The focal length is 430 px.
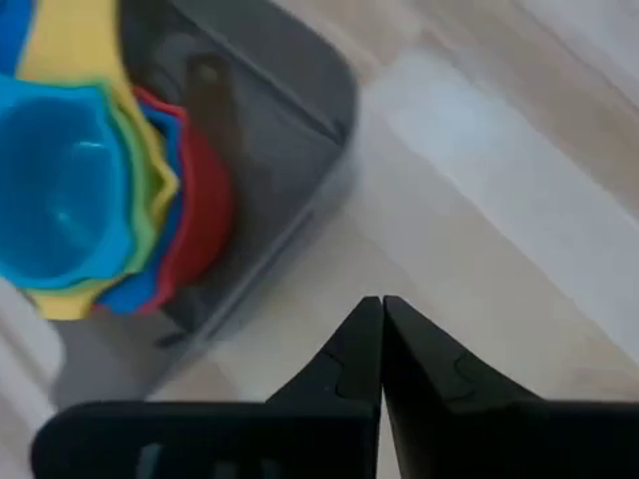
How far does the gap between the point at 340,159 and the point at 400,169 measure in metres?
0.028

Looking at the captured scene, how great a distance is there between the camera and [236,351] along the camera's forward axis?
20.8 centimetres

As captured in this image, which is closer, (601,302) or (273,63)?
(601,302)

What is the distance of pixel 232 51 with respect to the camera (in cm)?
21.7

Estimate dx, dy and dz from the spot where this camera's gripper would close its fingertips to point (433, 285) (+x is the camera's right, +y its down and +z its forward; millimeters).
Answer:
(35, 1, 81)

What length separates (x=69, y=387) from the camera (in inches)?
8.94

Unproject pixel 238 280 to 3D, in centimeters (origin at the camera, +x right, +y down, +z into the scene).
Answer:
(-3.8, 1.9, 20.9)

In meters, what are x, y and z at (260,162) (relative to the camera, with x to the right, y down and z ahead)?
(-0.028, -0.037, 0.211)

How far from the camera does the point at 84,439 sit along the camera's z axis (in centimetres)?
3.5

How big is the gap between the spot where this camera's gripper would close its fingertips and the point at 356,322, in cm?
2.3

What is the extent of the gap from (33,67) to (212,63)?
0.086 metres

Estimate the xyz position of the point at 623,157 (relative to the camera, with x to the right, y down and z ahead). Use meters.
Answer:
(0.128, -0.034, 0.175)

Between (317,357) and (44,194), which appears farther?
(44,194)

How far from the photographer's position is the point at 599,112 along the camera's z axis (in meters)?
0.178

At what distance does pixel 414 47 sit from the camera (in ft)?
0.647

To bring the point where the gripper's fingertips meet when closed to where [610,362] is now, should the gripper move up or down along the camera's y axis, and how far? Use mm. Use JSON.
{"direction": "down", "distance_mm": 32}

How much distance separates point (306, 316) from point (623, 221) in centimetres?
14.2

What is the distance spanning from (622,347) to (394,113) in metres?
0.139

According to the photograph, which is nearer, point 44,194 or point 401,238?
point 44,194

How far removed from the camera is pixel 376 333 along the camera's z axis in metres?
0.082

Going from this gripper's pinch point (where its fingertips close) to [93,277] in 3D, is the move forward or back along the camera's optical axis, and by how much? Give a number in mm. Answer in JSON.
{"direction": "forward", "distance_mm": 31}

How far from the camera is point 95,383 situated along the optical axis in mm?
224

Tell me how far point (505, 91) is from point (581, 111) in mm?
33

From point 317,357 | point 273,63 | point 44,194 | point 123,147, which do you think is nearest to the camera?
point 317,357

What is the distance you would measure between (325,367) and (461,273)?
0.134 m

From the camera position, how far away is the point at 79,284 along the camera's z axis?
0.144m

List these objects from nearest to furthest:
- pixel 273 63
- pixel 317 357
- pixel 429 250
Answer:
pixel 317 357, pixel 429 250, pixel 273 63
